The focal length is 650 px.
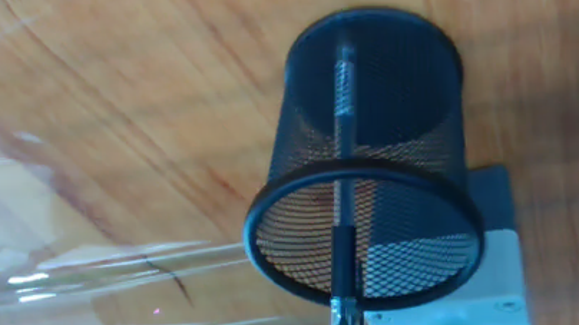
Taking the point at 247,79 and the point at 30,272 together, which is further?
the point at 30,272

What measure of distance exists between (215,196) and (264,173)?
37 millimetres

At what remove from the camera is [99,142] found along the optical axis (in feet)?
1.169

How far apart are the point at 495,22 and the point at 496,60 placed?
2.1 centimetres

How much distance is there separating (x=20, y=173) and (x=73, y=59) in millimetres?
102

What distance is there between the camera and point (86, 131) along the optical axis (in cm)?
35.1

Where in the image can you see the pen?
(343, 226)

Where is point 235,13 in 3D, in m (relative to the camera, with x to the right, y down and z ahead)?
(-0.023, -0.064, 0.282)

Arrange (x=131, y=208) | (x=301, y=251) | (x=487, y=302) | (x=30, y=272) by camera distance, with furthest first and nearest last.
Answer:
(x=30, y=272), (x=131, y=208), (x=487, y=302), (x=301, y=251)

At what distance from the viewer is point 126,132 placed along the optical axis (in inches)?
13.67

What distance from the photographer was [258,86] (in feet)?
1.025

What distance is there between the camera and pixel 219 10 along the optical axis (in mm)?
283

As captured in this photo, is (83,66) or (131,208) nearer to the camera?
(83,66)

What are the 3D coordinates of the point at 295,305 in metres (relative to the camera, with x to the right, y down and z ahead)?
(0.005, 0.102, 0.459)

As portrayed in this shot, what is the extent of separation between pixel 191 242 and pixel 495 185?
194mm

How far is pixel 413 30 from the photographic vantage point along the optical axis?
0.860 feet

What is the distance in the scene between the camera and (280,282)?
249mm

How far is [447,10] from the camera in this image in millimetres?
267
